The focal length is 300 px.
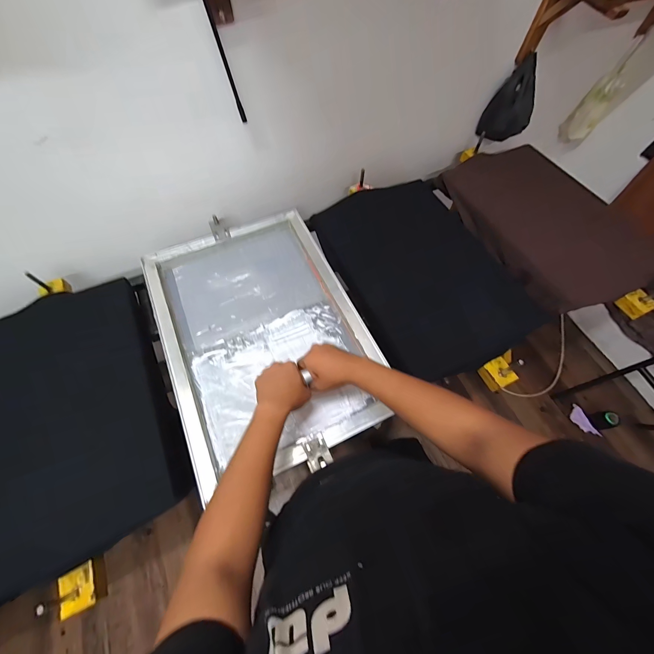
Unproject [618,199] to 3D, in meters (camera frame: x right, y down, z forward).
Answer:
(1.216, -0.531, 1.253)

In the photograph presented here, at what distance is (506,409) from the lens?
1494mm

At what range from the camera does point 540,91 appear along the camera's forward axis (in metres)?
1.277

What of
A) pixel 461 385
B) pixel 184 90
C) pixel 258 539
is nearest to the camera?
pixel 258 539

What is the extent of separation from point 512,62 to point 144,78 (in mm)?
1126

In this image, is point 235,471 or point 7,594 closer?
point 235,471

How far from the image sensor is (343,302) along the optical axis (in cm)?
77.8

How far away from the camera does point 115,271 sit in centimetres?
109.8

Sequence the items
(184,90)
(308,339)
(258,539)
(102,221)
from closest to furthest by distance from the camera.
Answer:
(258,539), (308,339), (184,90), (102,221)

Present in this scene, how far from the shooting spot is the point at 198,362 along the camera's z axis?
28.35 inches

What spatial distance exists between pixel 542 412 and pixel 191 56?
204.8 cm

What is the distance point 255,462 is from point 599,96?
1.739 m

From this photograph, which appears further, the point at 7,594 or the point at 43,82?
the point at 7,594

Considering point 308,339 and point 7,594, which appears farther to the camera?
point 7,594

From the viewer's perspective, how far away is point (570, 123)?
1.268 metres

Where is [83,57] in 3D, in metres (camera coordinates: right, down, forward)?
(-0.648, -0.716, 0.799)

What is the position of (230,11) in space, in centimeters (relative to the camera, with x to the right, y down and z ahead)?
(-19.2, -62.4, 59.5)

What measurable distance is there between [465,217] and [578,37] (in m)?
0.839

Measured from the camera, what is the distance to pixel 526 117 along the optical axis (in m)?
1.005

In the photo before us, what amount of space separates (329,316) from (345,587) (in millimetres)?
595

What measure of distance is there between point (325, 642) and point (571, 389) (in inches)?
71.81

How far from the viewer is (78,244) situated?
1036 millimetres

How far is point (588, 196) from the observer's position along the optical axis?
99.7 centimetres
